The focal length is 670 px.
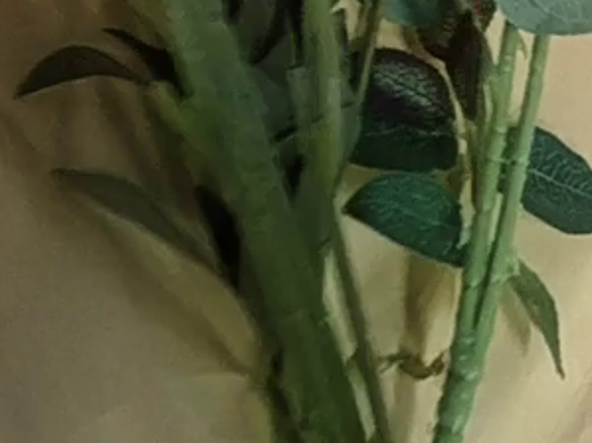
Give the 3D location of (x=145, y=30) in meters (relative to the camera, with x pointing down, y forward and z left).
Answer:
(-0.040, 0.134, 0.031)

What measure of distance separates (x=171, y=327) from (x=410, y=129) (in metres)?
0.06

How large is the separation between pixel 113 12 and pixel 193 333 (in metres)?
0.07

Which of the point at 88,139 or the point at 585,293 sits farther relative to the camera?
the point at 585,293

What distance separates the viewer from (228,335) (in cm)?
12.8

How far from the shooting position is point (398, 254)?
0.14 m

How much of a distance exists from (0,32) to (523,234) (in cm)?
12.6

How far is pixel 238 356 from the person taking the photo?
0.13 meters

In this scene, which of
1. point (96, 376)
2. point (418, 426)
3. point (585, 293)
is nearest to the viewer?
point (96, 376)

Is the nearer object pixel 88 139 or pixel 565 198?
pixel 88 139

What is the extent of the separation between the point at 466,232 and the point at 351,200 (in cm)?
2.4

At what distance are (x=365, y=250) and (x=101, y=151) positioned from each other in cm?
5.7

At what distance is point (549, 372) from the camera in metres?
0.15

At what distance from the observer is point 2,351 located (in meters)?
0.11

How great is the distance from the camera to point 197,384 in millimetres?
124

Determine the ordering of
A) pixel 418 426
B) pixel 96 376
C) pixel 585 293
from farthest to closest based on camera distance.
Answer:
pixel 585 293, pixel 418 426, pixel 96 376

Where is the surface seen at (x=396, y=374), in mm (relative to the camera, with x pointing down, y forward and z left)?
(32, 138, -21)

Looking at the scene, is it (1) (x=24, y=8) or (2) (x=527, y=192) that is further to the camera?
(2) (x=527, y=192)

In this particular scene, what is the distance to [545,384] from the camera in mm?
153

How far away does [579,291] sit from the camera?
162 millimetres

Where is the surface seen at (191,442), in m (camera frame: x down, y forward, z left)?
(0.041, 0.121, 0.020)

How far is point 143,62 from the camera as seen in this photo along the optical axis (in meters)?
0.13

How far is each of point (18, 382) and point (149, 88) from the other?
6.2 centimetres
